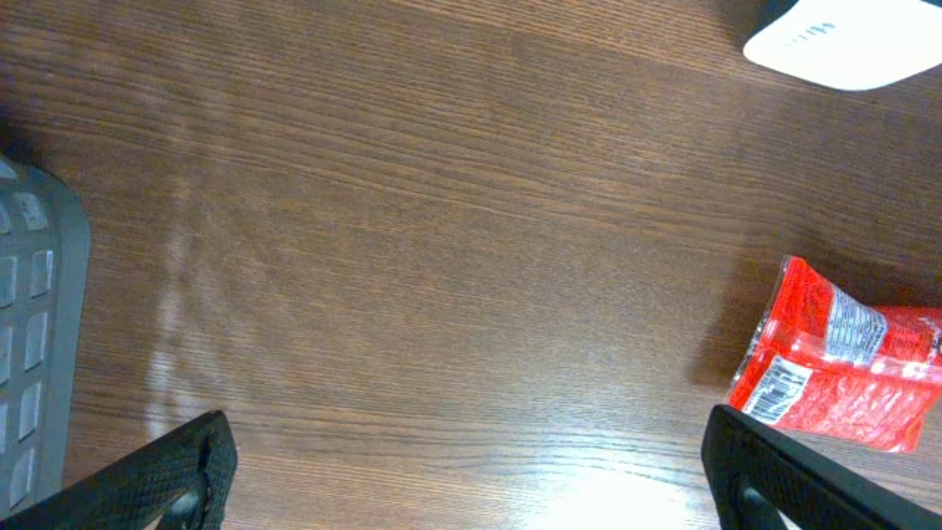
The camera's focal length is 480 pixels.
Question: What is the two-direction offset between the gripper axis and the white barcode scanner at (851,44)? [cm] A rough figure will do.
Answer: Shift 20 cm right and 7 cm up.

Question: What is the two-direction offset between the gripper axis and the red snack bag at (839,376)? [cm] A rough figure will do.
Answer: You'd move 22 cm right and 11 cm down.

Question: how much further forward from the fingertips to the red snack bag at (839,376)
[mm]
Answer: Something like 158 mm.

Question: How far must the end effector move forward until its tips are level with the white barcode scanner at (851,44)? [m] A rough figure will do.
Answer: Estimated 0.20 m.

